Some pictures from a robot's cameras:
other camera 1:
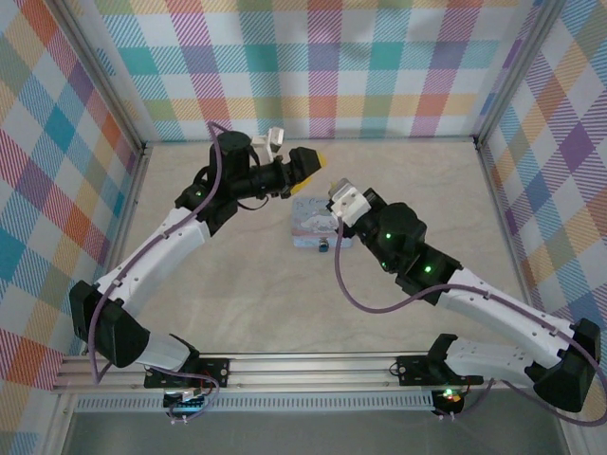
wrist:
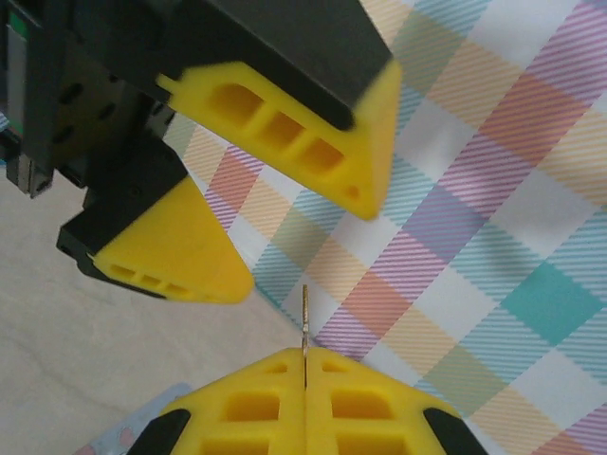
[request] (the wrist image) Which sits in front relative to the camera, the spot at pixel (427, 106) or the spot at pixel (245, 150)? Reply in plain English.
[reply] The nearer one is the spot at pixel (245, 150).
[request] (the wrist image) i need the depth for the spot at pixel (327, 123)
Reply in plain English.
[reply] That's 8 cm.
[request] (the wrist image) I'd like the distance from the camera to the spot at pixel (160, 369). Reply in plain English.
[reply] Around 47 cm.
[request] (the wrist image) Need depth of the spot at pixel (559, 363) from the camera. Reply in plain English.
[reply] Roughly 51 cm from the viewpoint.
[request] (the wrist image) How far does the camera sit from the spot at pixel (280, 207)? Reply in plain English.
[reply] I'd say 68 cm.
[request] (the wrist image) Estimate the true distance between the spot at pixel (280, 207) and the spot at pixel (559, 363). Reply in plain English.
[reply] Just about 49 cm.
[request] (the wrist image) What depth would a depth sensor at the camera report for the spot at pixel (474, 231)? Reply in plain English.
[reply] Depth: 54 cm.
